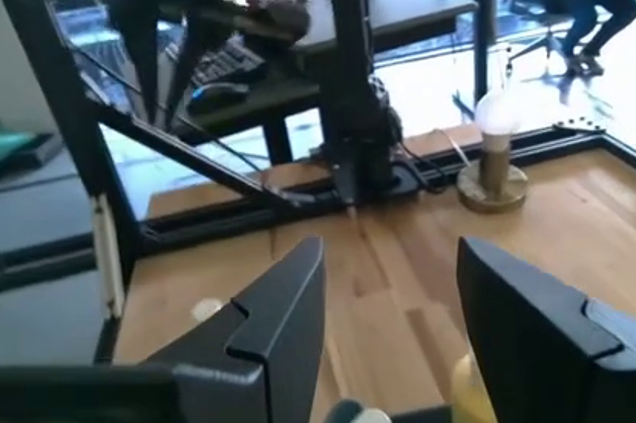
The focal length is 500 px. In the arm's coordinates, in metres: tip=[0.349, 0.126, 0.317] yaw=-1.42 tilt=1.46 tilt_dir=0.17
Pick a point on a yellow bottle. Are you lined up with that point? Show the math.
Yellow bottle: at (474, 419)
Where the gripper would land if lowered straight down: below the image
Error right in the image ≈ 0.023 m
Error up in the image ≈ 0.097 m
Image right, in the arm's axes = (cos(yaw), sin(yaw)) = (cos(-1.42), sin(-1.42)) = (0.150, -0.989)
Image up, in the arm's axes = (-sin(yaw), cos(yaw)) = (0.989, 0.150)
Move = error right × image right + error up × image up = 0.023 × (0.150, -0.989) + 0.097 × (0.989, 0.150) = (0.099, -0.008) m
Target = tip + move = (0.349, 0.126) + (0.099, -0.008) = (0.448, 0.118) m
Distance to move = √(0.099² + (-0.008)²) = 0.099 m
Lined up (within 0.02 m)? 0.099 ≥ 0.02, so no
